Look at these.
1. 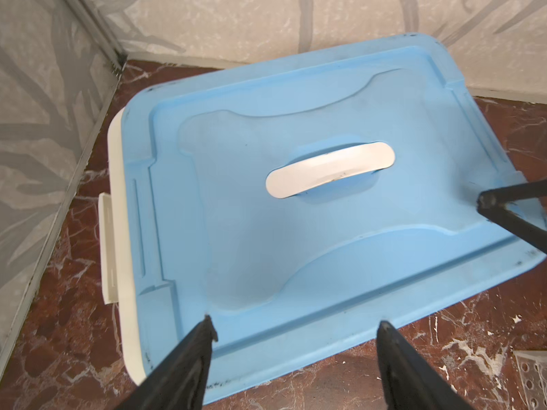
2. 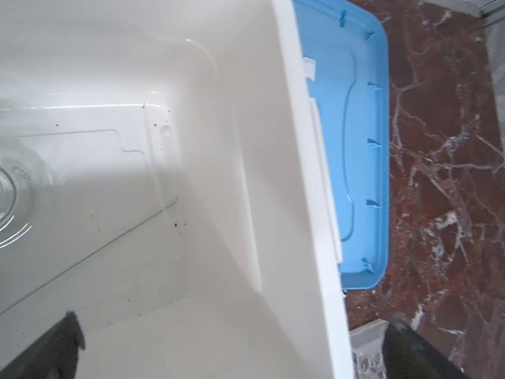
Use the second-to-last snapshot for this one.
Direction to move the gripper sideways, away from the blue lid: left.
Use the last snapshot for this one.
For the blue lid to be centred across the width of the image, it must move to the left.
